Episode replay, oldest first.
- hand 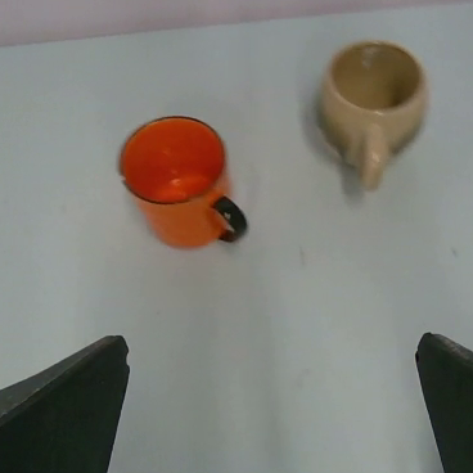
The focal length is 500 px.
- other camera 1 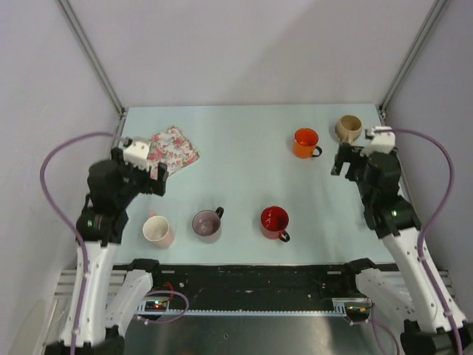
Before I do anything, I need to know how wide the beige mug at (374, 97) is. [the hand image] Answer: 9.4 cm.
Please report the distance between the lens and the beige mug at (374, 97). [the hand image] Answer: 48.3 cm.
